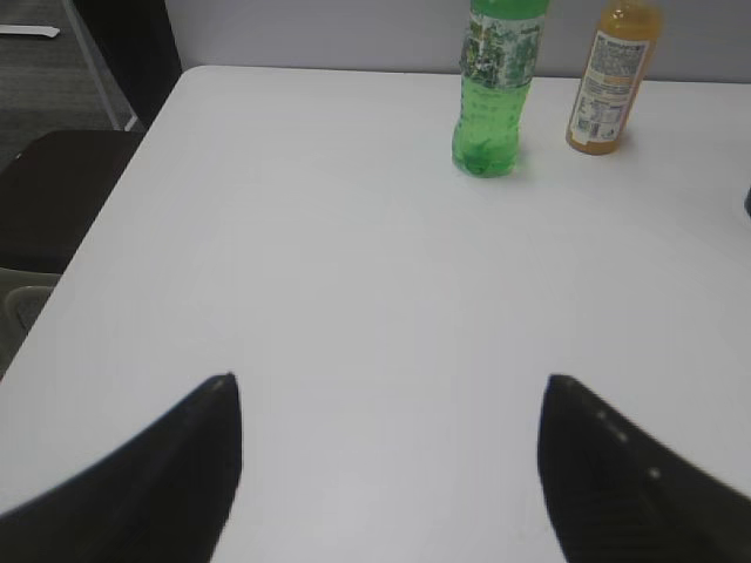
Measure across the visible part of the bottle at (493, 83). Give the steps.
Actual size ≈ 5.7 cm
Endpoints: (463, 77), (527, 91)
Size in the image = √((527 - 463)² + (91 - 77)²) = 66 px
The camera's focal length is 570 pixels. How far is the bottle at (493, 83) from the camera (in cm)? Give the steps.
Depth = focal length × actual size / size in the image = 570 × 5.7 / 66 = 49.2 cm
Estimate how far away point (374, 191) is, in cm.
55.2
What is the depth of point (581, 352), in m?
0.425
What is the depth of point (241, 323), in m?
0.442
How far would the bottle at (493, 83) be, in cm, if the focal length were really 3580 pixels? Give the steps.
Depth = focal length × actual size / size in the image = 3580 × 5.7 / 66 = 309.2 cm
